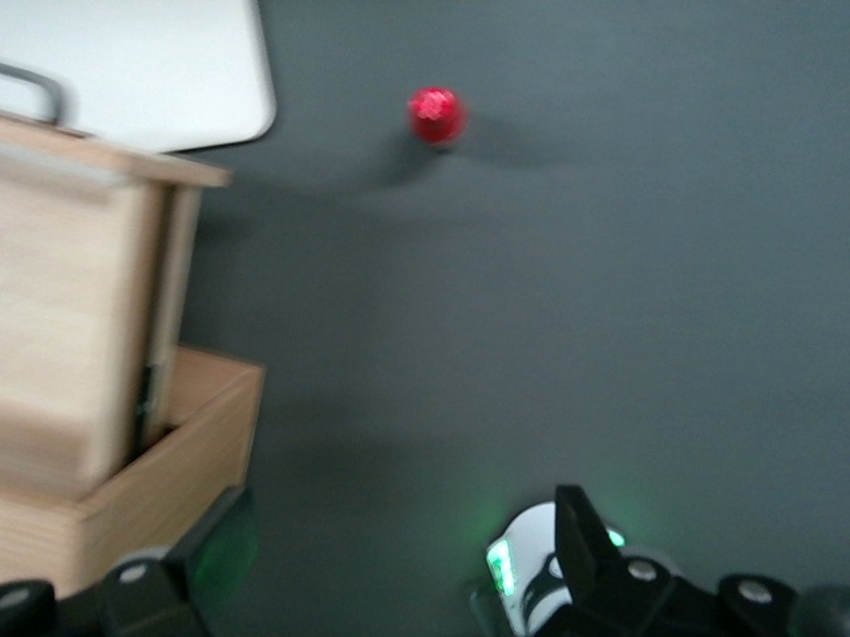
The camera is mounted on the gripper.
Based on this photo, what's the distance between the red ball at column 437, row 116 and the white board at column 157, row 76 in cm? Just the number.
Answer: 34.5
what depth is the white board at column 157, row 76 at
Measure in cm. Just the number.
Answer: 58.6
